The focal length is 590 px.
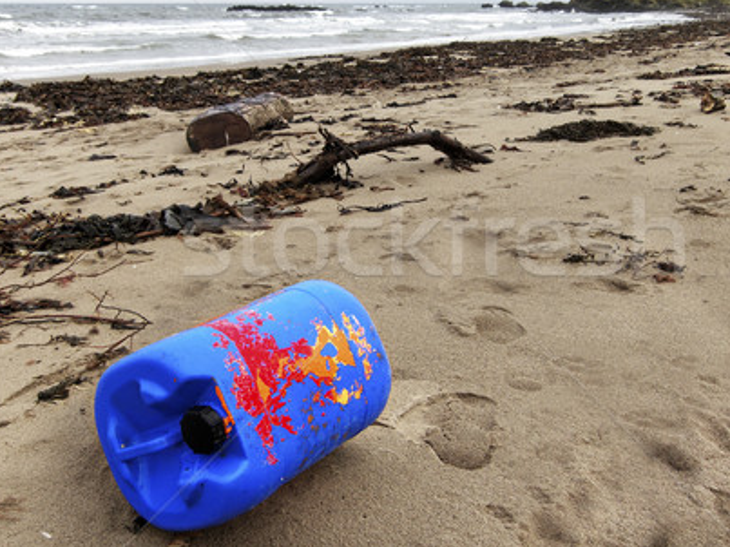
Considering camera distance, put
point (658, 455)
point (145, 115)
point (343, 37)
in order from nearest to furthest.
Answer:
point (658, 455) < point (145, 115) < point (343, 37)

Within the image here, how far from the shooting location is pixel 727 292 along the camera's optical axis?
2.65 meters

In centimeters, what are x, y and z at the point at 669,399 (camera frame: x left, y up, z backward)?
(-110, -45, -205)

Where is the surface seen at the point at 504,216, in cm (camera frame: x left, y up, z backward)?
(-92, 38, -380)

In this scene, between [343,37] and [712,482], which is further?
[343,37]

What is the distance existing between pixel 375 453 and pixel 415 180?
3.10m

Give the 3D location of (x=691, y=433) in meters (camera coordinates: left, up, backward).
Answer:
(-1.08, -0.53, -1.89)

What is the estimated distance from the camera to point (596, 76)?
977 centimetres

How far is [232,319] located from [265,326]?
10 centimetres

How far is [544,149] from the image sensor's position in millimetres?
5149

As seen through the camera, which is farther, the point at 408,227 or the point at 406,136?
the point at 406,136

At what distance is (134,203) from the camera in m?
4.65

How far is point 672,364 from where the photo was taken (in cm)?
223

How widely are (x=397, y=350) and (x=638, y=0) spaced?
6947 cm

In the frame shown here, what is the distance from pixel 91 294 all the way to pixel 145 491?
1772mm

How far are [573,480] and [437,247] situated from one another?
187 centimetres

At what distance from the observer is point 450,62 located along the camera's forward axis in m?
13.2

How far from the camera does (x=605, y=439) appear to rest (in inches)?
75.5

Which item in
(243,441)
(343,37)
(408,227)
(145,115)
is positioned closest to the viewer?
(243,441)

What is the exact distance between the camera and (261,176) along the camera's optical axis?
17.1ft

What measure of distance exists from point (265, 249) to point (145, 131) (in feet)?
15.7

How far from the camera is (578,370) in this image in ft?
7.45

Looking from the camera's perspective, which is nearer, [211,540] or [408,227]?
[211,540]
